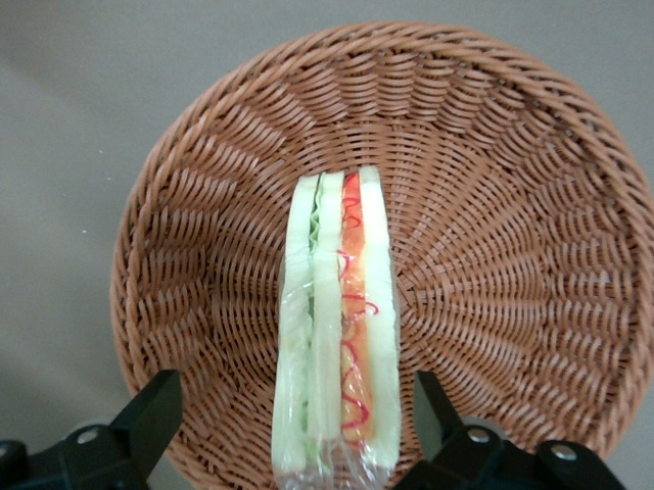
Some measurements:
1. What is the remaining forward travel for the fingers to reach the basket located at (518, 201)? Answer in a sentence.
Depth-wise, along the approach, the basket lies in front of the fingers by 9.3 cm.
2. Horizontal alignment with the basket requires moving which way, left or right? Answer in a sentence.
Relative to the gripper, the basket is on the right.
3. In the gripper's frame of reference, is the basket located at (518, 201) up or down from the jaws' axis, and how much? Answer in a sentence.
The up/down move of the end effector in its own frame that lines it up with the basket located at (518, 201) is 6.8 cm up.
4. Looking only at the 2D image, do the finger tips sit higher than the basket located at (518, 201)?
No.
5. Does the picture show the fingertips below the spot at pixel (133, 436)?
No.
